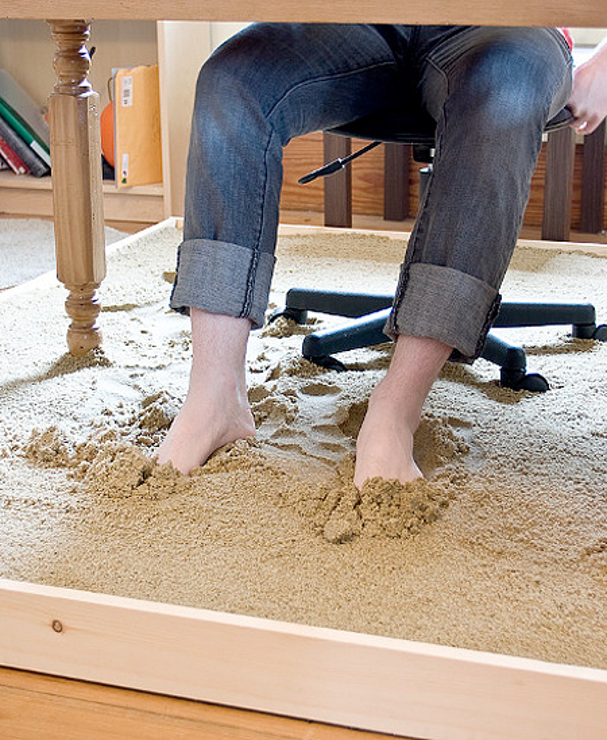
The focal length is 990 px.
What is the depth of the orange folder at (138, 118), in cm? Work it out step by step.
Edges: (135, 66), (138, 186)
True size ≈ 33.7 cm
Apparent size = sqrt((138 - 135)^2 + (186 - 66)^2) = 120 px
Depth = focal length * true size / apparent size = 990 * 33.7 / 120 = 278.0 cm
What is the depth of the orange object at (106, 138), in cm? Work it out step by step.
Edges: (110, 101), (112, 168)
True size ≈ 19.4 cm
Apparent size = sqrt((112 - 110)^2 + (168 - 101)^2) = 67 px
Depth = focal length * true size / apparent size = 990 * 19.4 / 67 = 286.7 cm
